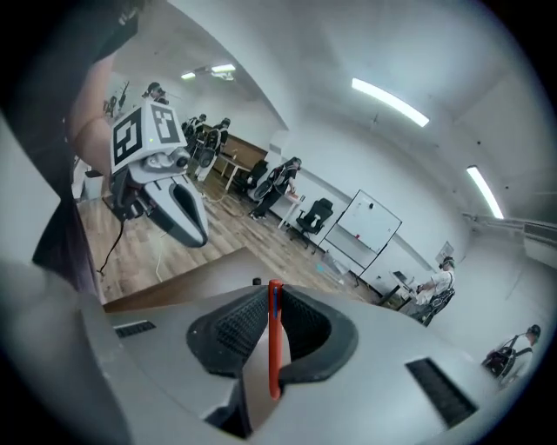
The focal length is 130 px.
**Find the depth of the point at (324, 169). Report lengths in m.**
2.888 m from the camera.

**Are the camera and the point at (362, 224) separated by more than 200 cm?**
yes

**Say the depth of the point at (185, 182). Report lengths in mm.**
I'd say 178 mm.

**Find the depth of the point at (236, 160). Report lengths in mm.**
About 3725 mm from the camera.

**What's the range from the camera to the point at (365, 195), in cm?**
249.0 cm.

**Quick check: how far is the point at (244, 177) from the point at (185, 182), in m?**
About 3.561 m.

